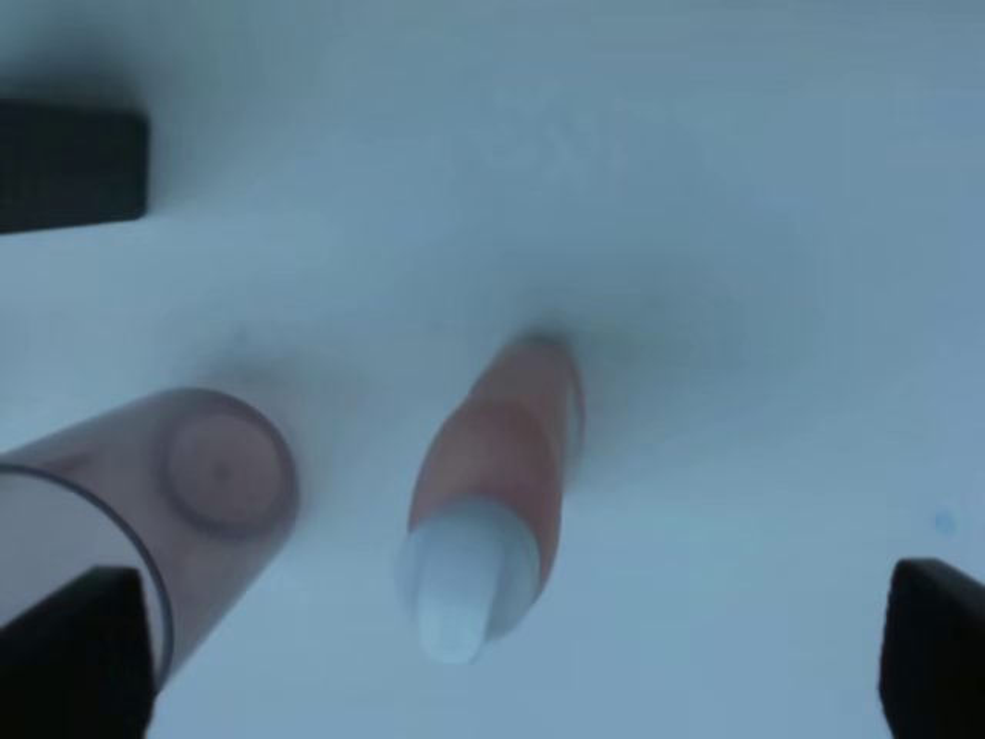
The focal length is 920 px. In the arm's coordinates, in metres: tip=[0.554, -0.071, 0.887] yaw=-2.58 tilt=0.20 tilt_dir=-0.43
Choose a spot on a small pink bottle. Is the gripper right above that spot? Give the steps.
Small pink bottle: pixel (480, 547)
Where the gripper would land: (555, 429)
Offset right in the picture ≈ -0.011 m
Offset up in the picture ≈ -0.008 m
Picture right, in the arm's axes = (cos(yaw), sin(yaw)) = (cos(-2.58), sin(-2.58)) = (-0.846, -0.533)
Picture up, in the arm's axes = (-sin(yaw), cos(yaw)) = (0.533, -0.846)
Move = offset right * picture right + offset up * picture up = -0.011 * (-0.846, -0.533) + (-0.008) * (0.533, -0.846) = (0.005, 0.013) m
Target = tip + move = (0.554, -0.071) + (0.005, 0.013) = (0.559, -0.058) m
Distance to move = sqrt(0.005^2 + 0.013^2) = 0.014 m
Lined up (within 0.02 m)? 0.014 < 0.02, so yes
